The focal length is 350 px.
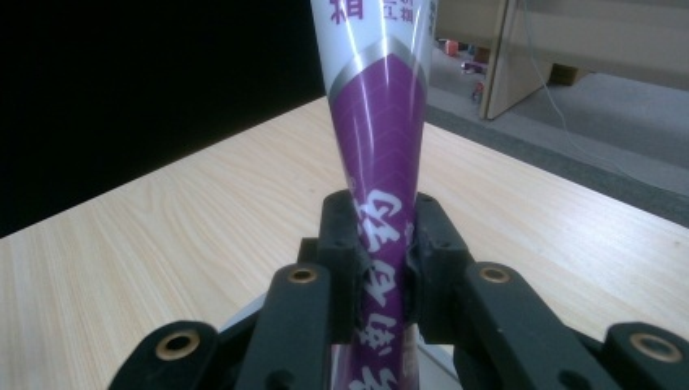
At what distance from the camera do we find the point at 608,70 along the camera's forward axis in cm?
120.8

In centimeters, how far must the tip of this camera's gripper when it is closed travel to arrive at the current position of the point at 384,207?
2.6

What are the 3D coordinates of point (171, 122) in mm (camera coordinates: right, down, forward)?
(-236, -99, 481)

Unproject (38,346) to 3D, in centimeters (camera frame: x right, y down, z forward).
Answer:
(-24.5, 12.2, 28.2)

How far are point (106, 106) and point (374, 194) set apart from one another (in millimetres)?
465

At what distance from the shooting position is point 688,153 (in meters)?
1.337

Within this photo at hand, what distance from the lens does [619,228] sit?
0.327 meters

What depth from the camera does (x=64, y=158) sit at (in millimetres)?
423

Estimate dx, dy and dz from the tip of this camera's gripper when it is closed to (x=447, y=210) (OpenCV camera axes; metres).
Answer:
(0.098, 0.010, 0.250)

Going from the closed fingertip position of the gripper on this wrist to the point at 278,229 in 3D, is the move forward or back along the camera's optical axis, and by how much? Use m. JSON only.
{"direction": "forward", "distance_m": 0.247}

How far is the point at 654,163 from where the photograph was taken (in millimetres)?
1311

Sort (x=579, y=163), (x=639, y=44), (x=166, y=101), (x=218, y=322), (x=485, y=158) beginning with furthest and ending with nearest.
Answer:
(x=579, y=163), (x=639, y=44), (x=166, y=101), (x=485, y=158), (x=218, y=322)

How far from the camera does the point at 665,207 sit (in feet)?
3.751

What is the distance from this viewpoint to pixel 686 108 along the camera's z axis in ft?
5.163

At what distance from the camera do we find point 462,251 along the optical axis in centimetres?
7.5

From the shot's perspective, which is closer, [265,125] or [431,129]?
[431,129]

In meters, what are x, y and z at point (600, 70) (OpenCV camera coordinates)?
(0.897, -0.434, 1.225)

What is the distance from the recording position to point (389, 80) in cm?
8.3

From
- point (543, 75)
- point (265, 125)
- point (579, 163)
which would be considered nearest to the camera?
point (265, 125)

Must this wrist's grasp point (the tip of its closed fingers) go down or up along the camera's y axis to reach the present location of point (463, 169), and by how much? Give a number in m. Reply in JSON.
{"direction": "up", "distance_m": 0.036}

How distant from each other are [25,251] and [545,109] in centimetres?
188.1

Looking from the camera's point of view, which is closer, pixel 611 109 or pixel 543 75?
pixel 611 109

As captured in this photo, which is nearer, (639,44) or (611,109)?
(639,44)

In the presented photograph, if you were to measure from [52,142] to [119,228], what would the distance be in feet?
0.466

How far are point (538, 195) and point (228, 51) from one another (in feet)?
1.417

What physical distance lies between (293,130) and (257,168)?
0.092 m

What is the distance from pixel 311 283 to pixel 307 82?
1.825ft
